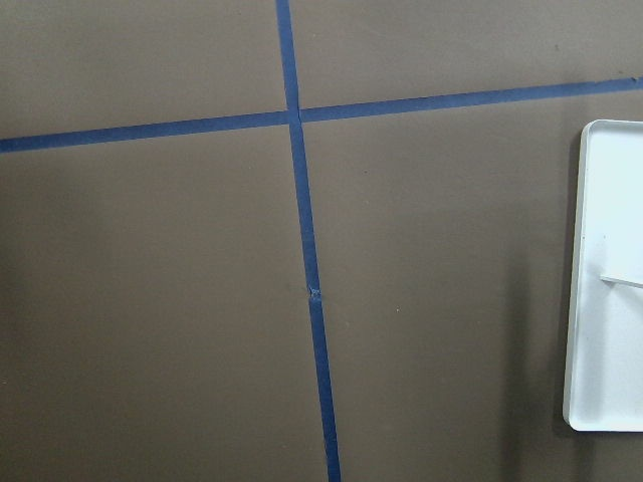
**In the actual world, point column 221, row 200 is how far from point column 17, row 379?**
~20.2cm

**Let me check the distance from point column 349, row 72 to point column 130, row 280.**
My estimate is 22.4cm.

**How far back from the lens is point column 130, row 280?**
It's roughly 34.7cm from the lens.

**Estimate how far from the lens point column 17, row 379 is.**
About 34.6cm from the camera.

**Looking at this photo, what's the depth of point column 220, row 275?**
Roughly 35.0cm from the viewpoint.

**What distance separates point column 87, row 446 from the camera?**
The depth is 35.2cm.

